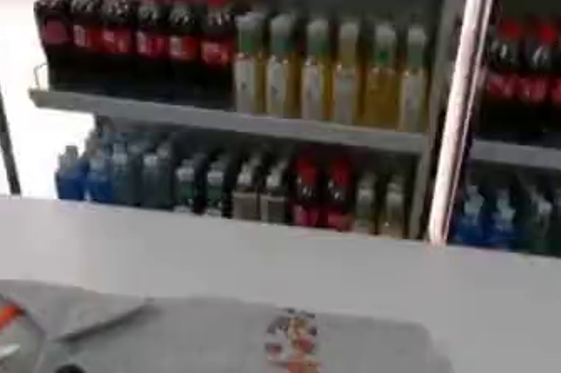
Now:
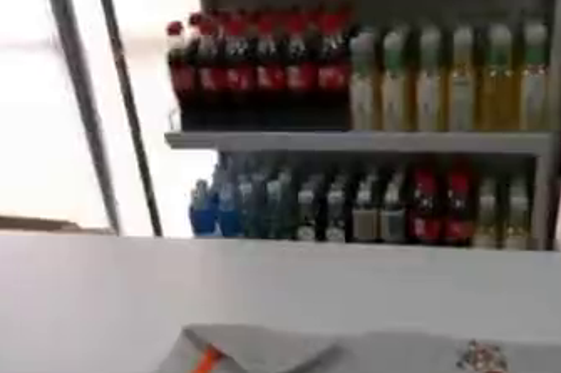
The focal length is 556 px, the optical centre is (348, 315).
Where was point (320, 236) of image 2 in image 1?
[196, 215]
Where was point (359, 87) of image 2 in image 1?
[243, 67]
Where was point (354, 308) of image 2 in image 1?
[182, 274]
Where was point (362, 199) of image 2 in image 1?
[243, 182]
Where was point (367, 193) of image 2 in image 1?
[248, 176]
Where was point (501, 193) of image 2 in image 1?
[380, 188]
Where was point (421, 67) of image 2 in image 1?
[306, 55]
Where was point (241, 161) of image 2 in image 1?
[119, 131]
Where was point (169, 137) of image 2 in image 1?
[34, 94]
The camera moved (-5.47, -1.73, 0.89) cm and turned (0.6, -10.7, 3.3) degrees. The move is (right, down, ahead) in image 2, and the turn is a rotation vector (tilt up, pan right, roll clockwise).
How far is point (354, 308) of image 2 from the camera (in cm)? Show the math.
Match in image 1: (182, 274)
Lens distortion: small
Corrected for the turn = (182, 274) rotated by (-0.6, 10.7, -3.3) degrees = (289, 288)
Parallax in x = 289 − 354 = -65 px
Pixels from centre = 289 − 348 = -59 px
Depth = (focal length × move right − pixels from centre × move ahead) ÷ parallax = (556 × (-5.47) − (-59) × 0.89) ÷ (-65) = (-3041.32 − (-52.51)) ÷ (-65) = -2988.81 ÷ (-65) = 46.0 cm
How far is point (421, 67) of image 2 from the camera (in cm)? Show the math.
Match in image 1: (306, 55)
Lens distortion: small
Corrected for the turn = (306, 55) rotated by (-0.6, 10.7, -3.3) degrees = (395, 62)
Parallax in x = 395 − 421 = -26 px
Pixels from centre = 395 − 348 = 47 px
Depth = (focal length × move right − pixels from centre × move ahead) ÷ parallax = (556 × (-5.47) − 47 × 0.89) ÷ (-26) = (-3041.32 − 41.83) ÷ (-26) = -3083.15 ÷ (-26) = 118.6 cm
